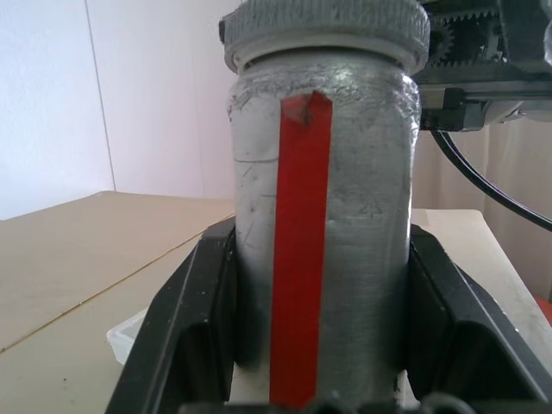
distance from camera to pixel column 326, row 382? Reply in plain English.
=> Seen from the camera, pixel column 326, row 382 lies at a depth of 6.8 cm.
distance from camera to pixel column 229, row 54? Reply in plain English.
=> Seen from the camera, pixel column 229, row 54 lies at a depth of 7.0 cm.
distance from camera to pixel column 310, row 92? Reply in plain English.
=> Seen from the camera, pixel column 310, row 92 lies at a depth of 6.1 cm.
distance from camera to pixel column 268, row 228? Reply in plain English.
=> Seen from the camera, pixel column 268, row 228 lies at a depth of 6.7 cm.
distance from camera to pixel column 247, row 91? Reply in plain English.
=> Seen from the camera, pixel column 247, row 91 lies at a depth of 6.6 cm.
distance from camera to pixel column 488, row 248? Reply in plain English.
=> Seen from the camera, pixel column 488, row 248 lies at a depth of 39.9 cm.
